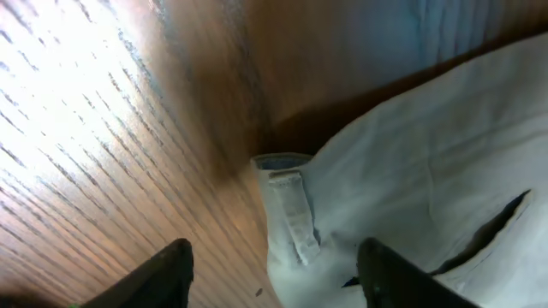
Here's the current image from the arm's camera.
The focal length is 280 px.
Lateral shift needed to align the end effector with the grey cloth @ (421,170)?
71 mm right
Along the gripper's pointing direction, how far is the fingertip plane from the grey cloth?
46 mm
